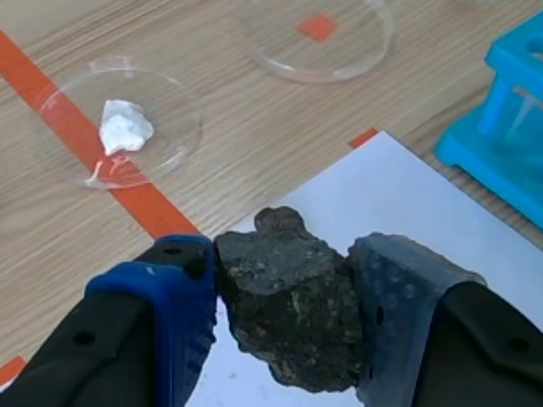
How far does the point at (328, 334) lie from the point of view of this shot? No need to be exact. Tell me briefly.
=> Depth: 0.14 metres.
How far does the point at (49, 178) lie from the point of view of this shot? No need to be exact. Tell me briefly.
=> Depth: 0.36 metres.
How far does the point at (405, 282) lie from the point of view of this shot? No need to be exact. Tell me briefly.
=> Depth: 0.13 metres.
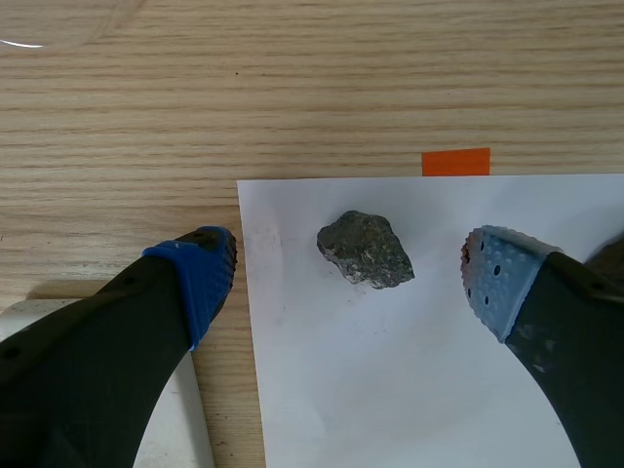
How far does the orange tape square located at (455, 162) lie from the point of view of this shot? No need to be exact. Tell me briefly.
=> Depth: 0.12 metres.
How far does the point at (426, 330) lie from the point of view of this shot? No need to be exact. Tell me briefly.
=> Depth: 0.14 metres.
How far does the point at (528, 329) lie from the point of view of this shot? No need to be exact. Tell me briefly.
=> Depth: 0.09 metres.
